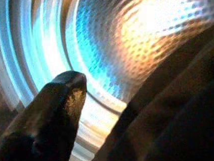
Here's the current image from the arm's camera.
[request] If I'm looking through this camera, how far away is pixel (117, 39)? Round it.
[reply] 44 cm.
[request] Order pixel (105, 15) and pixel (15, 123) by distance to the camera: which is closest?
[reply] Pixel (15, 123).
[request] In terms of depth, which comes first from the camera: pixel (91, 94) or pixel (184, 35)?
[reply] Pixel (184, 35).
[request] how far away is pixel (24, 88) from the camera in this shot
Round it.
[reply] 46 cm.
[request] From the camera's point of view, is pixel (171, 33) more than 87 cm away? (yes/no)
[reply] No.
